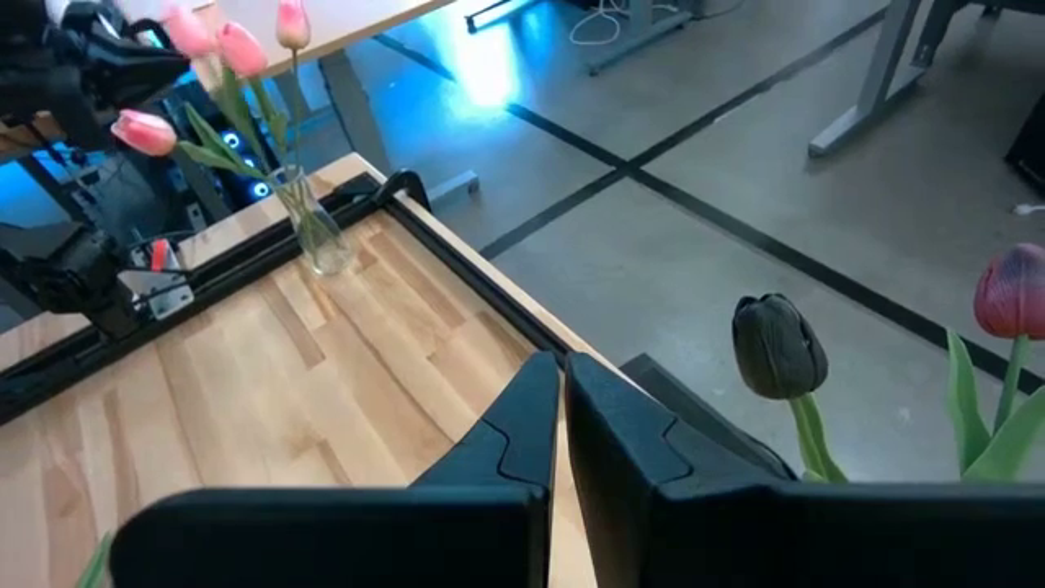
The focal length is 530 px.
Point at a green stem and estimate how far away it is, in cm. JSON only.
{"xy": [1021, 343], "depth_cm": 24.3}
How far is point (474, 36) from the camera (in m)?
3.337
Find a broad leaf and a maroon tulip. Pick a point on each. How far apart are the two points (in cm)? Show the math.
Broad leaf: pixel (970, 430), depth ≈ 24.9 cm
Maroon tulip: pixel (1009, 288), depth ≈ 24.0 cm
Difference across the image ≈ 6.8 cm
Depth difference = 24.9 - 24.0 = 0.9 cm
Distance = √(difference across the image² + depth difference²) = √(6.8² + 0.9²) = 6.9 cm
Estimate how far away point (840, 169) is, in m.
1.938
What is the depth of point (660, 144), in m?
2.229
